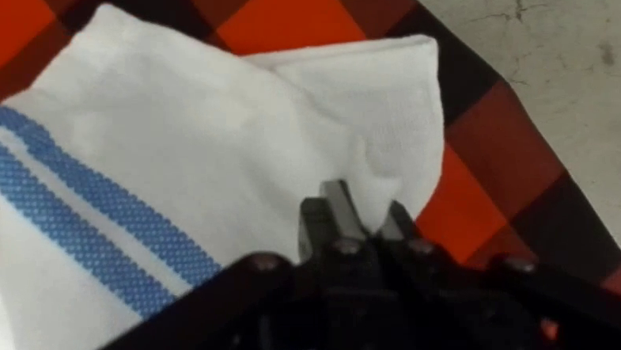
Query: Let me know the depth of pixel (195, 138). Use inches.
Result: 7.3 inches
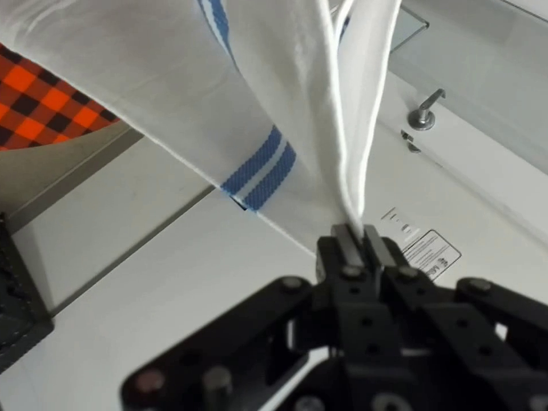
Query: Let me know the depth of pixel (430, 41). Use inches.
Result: 68.4 inches
